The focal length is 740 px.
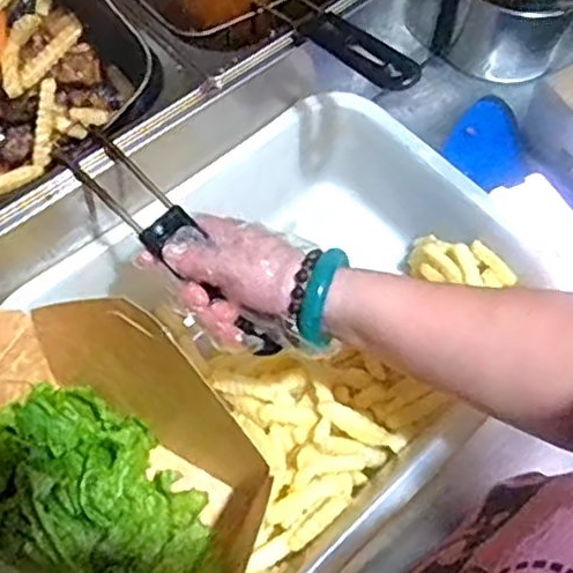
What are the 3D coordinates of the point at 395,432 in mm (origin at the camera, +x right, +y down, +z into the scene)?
(83, 106, 552)

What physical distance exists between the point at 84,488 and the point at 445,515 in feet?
1.060

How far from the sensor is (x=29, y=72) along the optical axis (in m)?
0.599

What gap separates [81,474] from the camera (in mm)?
471

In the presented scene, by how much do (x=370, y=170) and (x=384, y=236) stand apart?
0.237 feet

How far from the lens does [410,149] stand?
24.32 inches

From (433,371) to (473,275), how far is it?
18.5 cm

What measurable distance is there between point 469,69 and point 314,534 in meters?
0.521

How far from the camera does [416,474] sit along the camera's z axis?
507 millimetres

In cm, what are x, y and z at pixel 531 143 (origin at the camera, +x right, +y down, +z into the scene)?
(24.3, -14.2, 69.7)

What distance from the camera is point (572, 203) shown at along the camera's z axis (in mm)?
684

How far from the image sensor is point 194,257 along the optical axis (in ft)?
1.597

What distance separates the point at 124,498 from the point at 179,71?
321 mm

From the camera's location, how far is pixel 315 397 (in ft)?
1.866

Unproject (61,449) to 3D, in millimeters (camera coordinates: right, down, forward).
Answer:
(-134, 97, 472)

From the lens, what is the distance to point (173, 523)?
462 mm

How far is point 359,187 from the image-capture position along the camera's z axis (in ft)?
2.240
